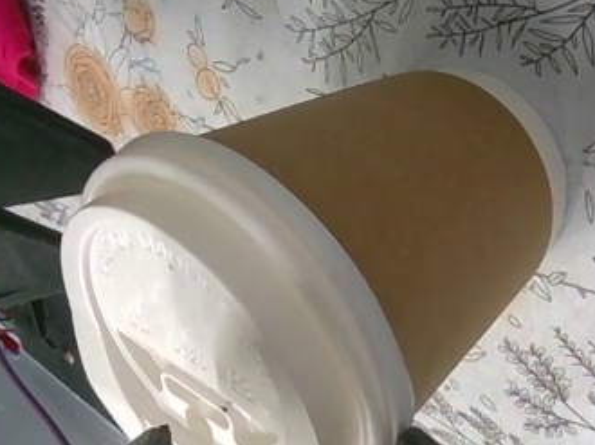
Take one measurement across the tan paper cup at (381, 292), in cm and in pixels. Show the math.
Real size ≈ 11.1 cm
Edge pixels: (83, 364), (543, 253)
Apparent size = √((543 - 83)² + (364 - 253)²) = 473 px
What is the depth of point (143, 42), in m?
0.29
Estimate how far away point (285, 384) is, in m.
0.13
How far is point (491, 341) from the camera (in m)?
0.24
